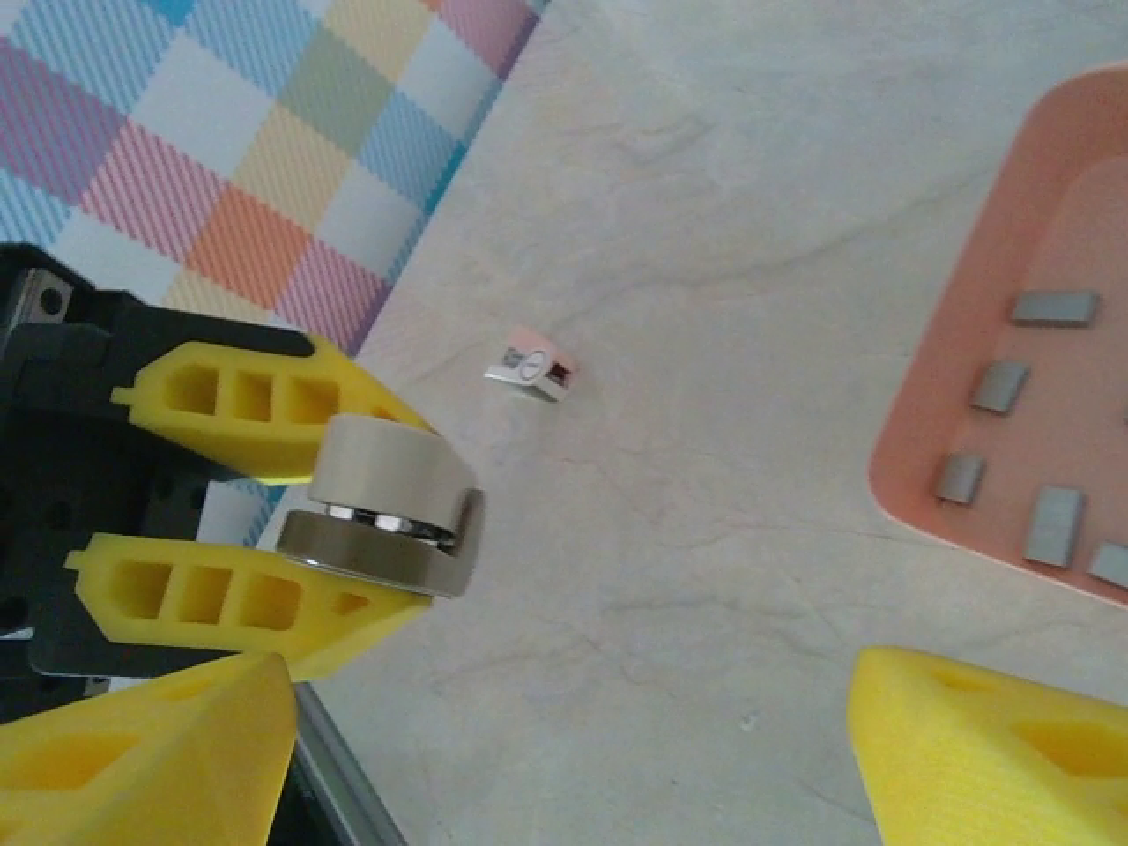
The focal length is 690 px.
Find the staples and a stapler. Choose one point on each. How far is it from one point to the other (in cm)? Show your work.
Staples: at (1003, 386), depth ≈ 25.7 cm
Stapler: at (379, 512), depth ≈ 11.9 cm
Offset across the image ≈ 20.0 cm
Depth offset = 25.7 − 11.9 = 13.8 cm
Distance = √(offset across the image² + depth offset²) = √(20.0² + 13.8²) = 24.3 cm
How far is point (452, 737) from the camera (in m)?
0.386
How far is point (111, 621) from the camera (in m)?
0.127
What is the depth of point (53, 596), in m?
0.128
